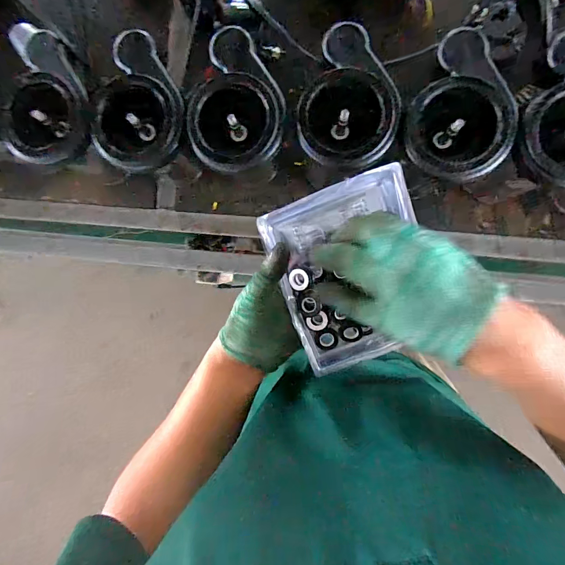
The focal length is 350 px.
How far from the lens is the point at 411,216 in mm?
350

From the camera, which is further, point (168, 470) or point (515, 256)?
point (515, 256)

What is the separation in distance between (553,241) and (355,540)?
554mm

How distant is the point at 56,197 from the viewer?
0.66m

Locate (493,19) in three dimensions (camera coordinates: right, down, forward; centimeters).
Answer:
(30.1, -38.0, 52.1)

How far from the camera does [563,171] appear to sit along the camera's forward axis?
1.420ft

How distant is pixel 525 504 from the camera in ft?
0.75

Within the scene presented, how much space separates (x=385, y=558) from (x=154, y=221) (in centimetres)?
57.7

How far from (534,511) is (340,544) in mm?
121

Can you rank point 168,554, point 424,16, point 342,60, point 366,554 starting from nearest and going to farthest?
point 366,554
point 168,554
point 342,60
point 424,16

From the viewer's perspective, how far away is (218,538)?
0.22 meters

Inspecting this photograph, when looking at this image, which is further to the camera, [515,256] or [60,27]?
[60,27]

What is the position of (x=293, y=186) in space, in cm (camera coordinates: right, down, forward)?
(1.7, -16.5, 59.9)

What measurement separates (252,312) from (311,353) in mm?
77

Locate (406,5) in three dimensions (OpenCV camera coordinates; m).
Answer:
(0.193, -0.438, 0.560)

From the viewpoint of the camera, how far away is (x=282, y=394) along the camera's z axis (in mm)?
365

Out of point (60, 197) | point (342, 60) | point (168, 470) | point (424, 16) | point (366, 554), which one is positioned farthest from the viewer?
point (60, 197)

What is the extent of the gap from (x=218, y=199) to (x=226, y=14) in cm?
27.0

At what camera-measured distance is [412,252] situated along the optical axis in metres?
0.27

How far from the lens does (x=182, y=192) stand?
0.61 meters

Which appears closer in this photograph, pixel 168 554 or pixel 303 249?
pixel 168 554

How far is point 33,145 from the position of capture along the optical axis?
450mm

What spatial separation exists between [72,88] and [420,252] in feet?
1.53
